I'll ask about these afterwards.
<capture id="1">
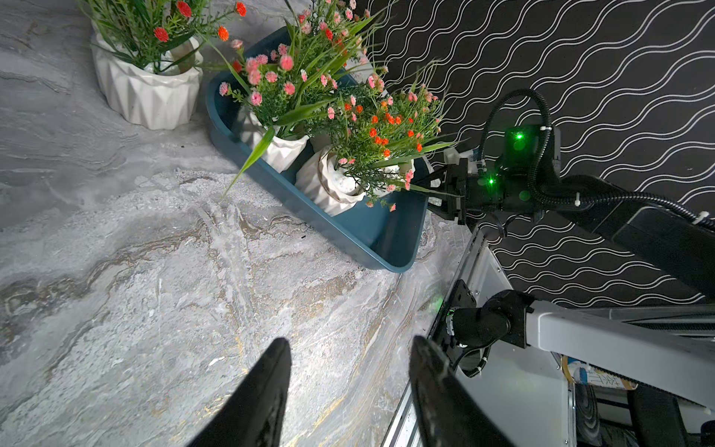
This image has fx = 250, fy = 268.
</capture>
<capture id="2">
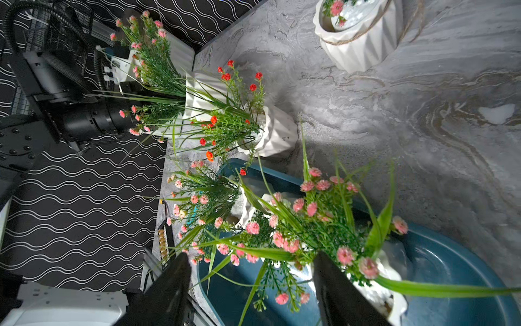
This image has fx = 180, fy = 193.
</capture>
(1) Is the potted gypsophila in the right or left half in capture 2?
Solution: right
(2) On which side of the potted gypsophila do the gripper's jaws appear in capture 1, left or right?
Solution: right
